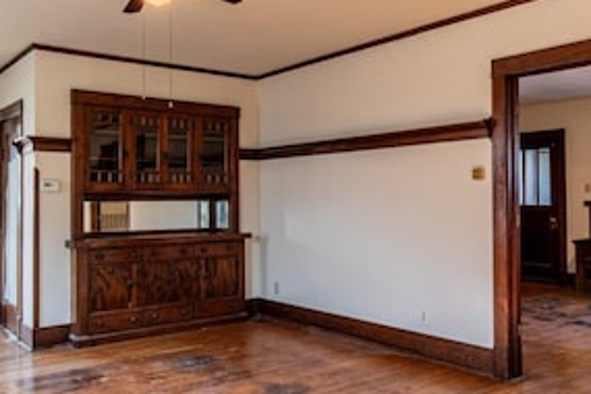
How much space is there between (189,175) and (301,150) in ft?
4.10

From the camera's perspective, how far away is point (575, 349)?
220 inches

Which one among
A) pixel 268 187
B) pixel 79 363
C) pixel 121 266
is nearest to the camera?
pixel 79 363

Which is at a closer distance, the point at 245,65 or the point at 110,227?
the point at 245,65

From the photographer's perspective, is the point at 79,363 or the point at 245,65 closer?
the point at 79,363

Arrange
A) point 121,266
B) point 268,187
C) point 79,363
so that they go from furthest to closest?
point 268,187 > point 121,266 > point 79,363

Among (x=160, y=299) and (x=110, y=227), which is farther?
(x=110, y=227)

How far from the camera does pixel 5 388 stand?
172 inches

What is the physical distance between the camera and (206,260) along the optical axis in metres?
6.54

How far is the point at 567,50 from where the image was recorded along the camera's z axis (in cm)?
427

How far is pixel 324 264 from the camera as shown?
638 cm

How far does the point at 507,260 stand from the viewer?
4.63 meters

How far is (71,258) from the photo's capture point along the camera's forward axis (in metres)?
5.77

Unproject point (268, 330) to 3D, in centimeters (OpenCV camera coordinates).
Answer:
(-29, 138, 631)

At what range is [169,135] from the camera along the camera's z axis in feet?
21.2

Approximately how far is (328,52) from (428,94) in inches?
52.8

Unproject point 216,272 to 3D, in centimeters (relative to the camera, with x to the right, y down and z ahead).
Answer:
(-87, 82, 663)

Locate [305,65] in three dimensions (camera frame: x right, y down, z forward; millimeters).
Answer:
(102, -1425, 6583)

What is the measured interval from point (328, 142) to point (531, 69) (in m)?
2.28

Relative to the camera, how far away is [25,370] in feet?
15.9

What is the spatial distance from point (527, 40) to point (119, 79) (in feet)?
12.7

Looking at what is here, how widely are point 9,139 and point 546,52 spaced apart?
207 inches

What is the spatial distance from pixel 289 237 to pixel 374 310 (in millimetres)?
1491
